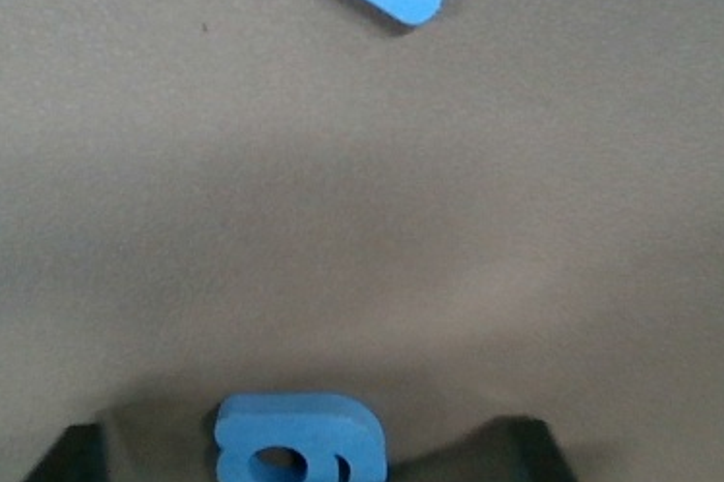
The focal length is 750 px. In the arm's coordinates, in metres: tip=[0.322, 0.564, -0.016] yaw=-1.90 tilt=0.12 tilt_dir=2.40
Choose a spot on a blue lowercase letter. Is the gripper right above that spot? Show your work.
Blue lowercase letter: pixel (301, 457)
Where the gripper would land: (309, 438)
Gap right in the image ≈ 0.000 m
Gap up in the image ≈ 0.004 m
Image right, in the arm's axes = (cos(yaw), sin(yaw)) = (cos(-1.90), sin(-1.90)) = (-0.323, -0.946)
Image up, in the arm's axes = (-sin(yaw), cos(yaw)) = (0.946, -0.323)
Move = gap right × image right + gap up × image up = 0.000 × (-0.323, -0.946) + 0.004 × (0.946, -0.323) = (0.004, -0.001) m
Target = tip + move = (0.322, 0.564) + (0.004, -0.001) = (0.326, 0.563) m
Distance to move = √(0.004² + (-0.001)²) = 0.004 m
Lined up (within 0.02 m)? 0.004 < 0.02, so yes
